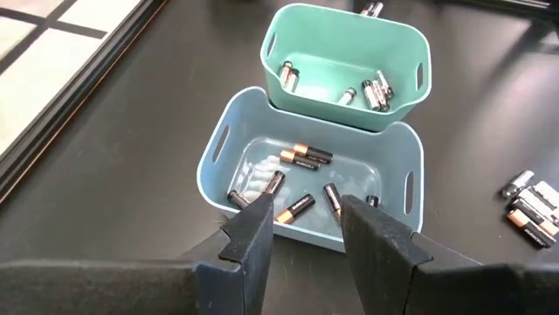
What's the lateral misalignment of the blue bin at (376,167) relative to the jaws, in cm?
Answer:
From here, 10.3 centimetres right.
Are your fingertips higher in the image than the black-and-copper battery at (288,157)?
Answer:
No.
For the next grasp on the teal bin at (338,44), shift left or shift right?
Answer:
Right, that's it.
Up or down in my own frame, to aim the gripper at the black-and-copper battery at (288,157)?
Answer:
Move down.
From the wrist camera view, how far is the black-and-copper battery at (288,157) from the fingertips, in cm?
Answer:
Around 23.0 centimetres, I'd say.
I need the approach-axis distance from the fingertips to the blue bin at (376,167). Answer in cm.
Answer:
22.4 centimetres or so.
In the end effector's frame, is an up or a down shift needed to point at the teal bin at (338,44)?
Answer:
Shift up.
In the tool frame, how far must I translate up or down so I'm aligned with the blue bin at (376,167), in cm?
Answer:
It's 7.0 centimetres down in the gripper's frame.
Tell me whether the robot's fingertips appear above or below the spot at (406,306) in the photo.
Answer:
The robot's fingertips appear above the spot at (406,306) in the photo.
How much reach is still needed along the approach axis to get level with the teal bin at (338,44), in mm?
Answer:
Roughly 356 millimetres ahead of the tips.
